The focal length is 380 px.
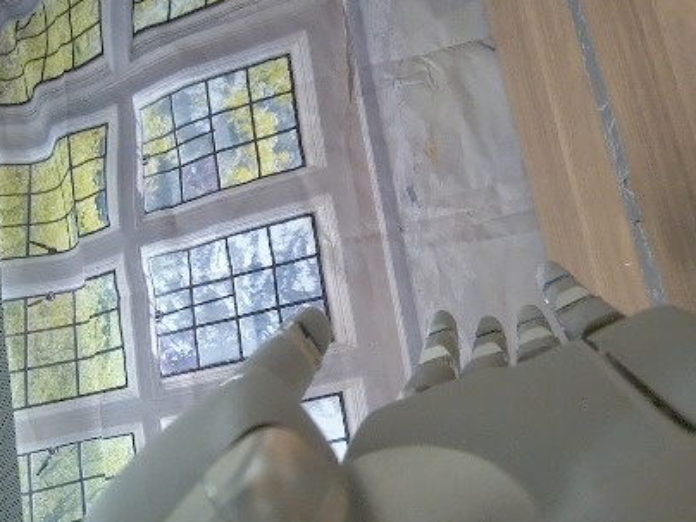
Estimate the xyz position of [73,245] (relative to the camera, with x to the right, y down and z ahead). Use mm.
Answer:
(-462, -22, 761)

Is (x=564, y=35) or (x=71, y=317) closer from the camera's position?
(x=564, y=35)

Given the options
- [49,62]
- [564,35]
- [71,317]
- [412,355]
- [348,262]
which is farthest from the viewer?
[49,62]

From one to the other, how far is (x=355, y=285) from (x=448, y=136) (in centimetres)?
23.3

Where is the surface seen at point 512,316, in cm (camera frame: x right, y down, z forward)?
(22.0, 6.8, 47.8)

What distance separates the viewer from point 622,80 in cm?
20.4

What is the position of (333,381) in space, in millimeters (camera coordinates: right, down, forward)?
(-15, 152, 529)

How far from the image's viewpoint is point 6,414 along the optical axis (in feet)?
4.32

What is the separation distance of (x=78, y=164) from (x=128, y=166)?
0.10 m

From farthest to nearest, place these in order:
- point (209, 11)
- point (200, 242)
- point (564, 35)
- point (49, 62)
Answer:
1. point (49, 62)
2. point (209, 11)
3. point (200, 242)
4. point (564, 35)

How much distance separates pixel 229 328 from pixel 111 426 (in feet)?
0.84

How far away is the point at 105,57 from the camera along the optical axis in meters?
0.75

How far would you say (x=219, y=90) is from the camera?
0.65 m

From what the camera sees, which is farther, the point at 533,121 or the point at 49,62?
the point at 49,62

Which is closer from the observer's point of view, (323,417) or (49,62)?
(323,417)

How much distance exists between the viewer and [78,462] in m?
0.69

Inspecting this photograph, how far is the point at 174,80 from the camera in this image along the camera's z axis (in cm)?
68.4

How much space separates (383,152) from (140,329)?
1.473 feet

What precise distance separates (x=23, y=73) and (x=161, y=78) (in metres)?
0.35

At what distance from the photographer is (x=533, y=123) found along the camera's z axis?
40.8 centimetres

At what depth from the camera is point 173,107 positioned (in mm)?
680

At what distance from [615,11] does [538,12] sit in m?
0.14

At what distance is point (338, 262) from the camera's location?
549mm
